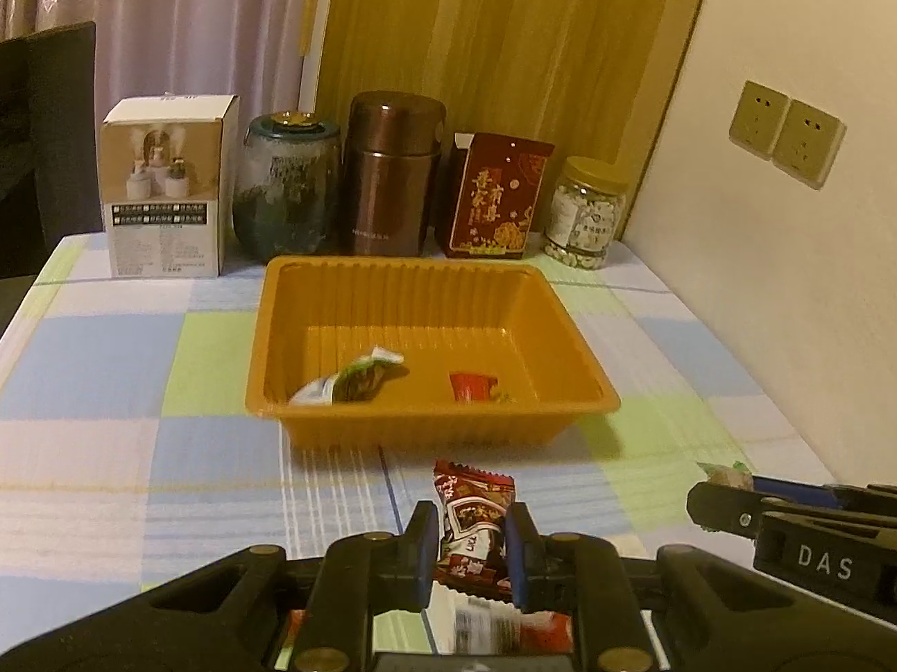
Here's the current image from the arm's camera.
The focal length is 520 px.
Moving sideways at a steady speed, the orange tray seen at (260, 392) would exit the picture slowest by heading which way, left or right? Right.
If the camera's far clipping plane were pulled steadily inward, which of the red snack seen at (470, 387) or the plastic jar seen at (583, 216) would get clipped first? The plastic jar.
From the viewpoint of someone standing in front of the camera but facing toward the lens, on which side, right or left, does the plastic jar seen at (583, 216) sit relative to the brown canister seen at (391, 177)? Left.
